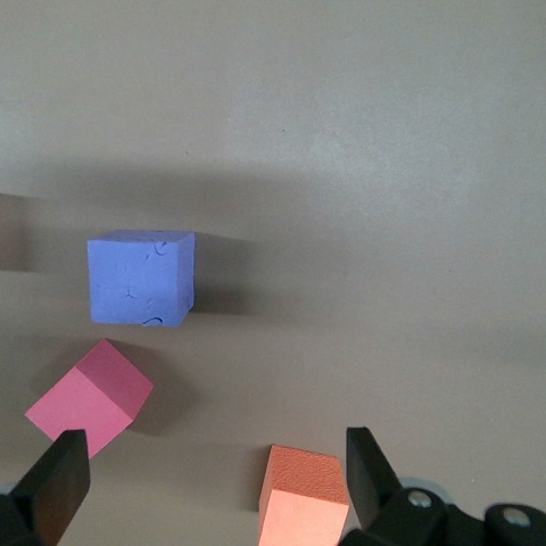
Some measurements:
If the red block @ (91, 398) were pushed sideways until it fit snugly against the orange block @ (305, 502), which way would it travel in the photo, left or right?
right
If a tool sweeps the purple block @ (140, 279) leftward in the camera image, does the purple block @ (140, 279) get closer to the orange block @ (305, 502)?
no
